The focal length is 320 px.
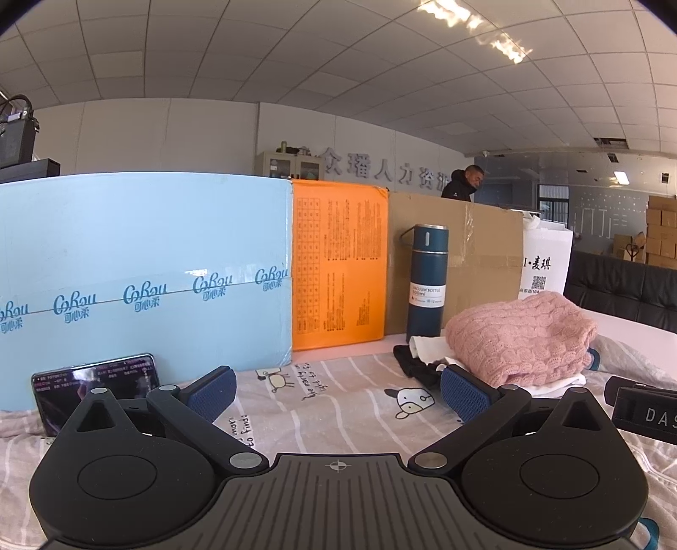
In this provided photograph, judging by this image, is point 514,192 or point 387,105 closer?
point 387,105

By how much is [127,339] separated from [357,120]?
4.96 m

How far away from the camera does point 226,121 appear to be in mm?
3511

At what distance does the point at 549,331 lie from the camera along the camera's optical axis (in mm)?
378

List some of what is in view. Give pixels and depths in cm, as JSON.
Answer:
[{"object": "vacuum bottle", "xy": [425, 284], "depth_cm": 54.3}, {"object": "phone", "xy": [127, 378], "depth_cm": 28.9}, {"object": "tissue carton", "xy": [144, 271], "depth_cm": 30.6}, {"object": "knitted sweater", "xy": [520, 334], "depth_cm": 36.6}, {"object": "printed board", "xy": [338, 262], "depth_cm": 54.2}, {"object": "cardboard box", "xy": [457, 262], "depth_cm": 65.2}]

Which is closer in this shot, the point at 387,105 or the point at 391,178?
the point at 387,105

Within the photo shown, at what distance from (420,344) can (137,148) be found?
13.268 ft

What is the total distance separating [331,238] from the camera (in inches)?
20.85

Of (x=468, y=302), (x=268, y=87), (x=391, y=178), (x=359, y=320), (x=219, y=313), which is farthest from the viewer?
(x=391, y=178)

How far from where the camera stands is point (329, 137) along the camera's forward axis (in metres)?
4.24

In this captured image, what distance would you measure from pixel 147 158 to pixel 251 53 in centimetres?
179.5

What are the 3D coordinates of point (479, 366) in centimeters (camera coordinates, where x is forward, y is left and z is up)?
(34.7, -16.8, -9.0)

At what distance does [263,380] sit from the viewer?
1.306ft

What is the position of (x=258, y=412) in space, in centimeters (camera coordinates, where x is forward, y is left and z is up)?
(34.0, 9.4, -14.0)

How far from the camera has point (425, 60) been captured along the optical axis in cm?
240.9

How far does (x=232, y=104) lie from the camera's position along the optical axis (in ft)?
11.48

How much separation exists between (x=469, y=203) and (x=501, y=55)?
2676 millimetres

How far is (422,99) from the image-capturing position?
340.9cm
